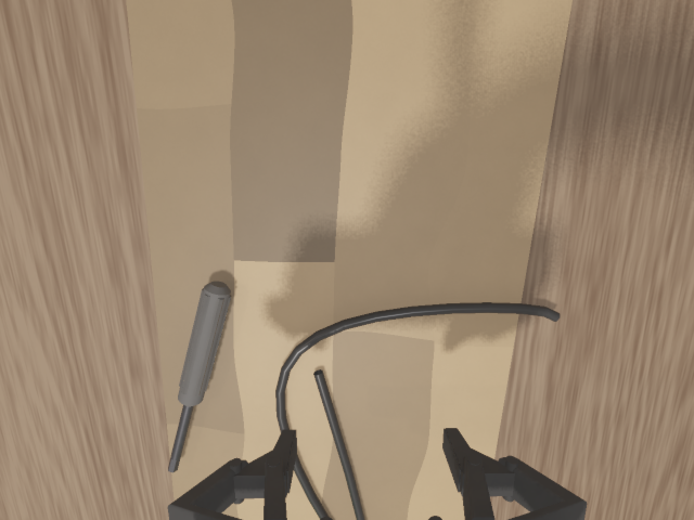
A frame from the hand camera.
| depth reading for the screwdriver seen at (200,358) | 20.1 centimeters |
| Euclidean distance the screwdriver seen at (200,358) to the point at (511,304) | 17.2 centimeters |
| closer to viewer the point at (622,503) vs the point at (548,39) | the point at (548,39) |
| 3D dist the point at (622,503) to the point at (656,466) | 3.3 centimeters |
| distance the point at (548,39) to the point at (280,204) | 15.0 centimeters |
